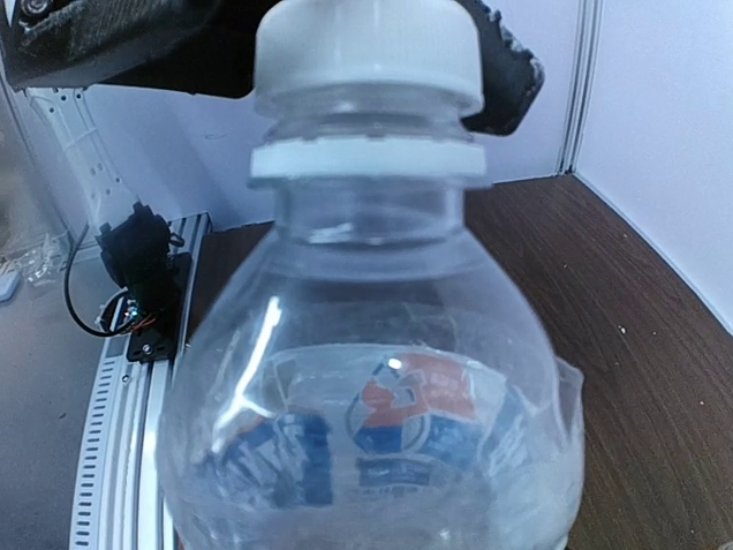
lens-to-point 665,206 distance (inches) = 19.4
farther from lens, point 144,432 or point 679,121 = point 679,121
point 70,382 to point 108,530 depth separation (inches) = 5.1
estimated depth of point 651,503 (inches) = 9.9
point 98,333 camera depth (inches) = 17.5
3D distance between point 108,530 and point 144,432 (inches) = 4.6
